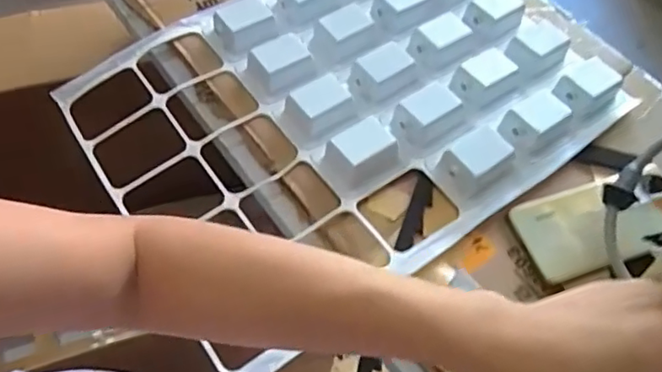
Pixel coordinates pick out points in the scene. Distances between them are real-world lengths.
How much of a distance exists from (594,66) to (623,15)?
1.19 m

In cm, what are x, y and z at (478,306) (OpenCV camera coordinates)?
(8.0, 6.5, 31.3)

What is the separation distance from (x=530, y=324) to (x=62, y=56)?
878mm

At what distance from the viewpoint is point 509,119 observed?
554mm

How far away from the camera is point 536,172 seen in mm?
540

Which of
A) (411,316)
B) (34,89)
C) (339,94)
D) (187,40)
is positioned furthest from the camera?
(34,89)

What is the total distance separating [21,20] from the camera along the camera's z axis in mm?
857

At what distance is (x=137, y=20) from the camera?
2.081 feet

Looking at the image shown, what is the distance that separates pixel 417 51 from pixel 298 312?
1.185ft

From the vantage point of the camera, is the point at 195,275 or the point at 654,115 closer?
the point at 195,275

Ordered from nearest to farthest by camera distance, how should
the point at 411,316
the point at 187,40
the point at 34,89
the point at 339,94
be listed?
the point at 411,316, the point at 339,94, the point at 187,40, the point at 34,89

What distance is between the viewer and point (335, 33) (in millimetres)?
596

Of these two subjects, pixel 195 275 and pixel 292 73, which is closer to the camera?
pixel 195 275

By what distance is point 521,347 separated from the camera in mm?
295

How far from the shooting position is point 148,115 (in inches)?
22.08

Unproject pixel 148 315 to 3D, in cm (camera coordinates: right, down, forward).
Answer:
(-10.7, 7.6, 33.9)

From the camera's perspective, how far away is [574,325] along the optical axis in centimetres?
30.2

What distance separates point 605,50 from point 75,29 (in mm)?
764

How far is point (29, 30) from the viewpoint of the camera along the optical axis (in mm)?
880

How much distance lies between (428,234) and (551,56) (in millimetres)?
255

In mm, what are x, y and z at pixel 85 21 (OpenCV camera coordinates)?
(-385, -259, 887)

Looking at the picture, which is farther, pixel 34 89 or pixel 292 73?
pixel 34 89

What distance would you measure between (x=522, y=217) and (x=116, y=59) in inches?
16.96
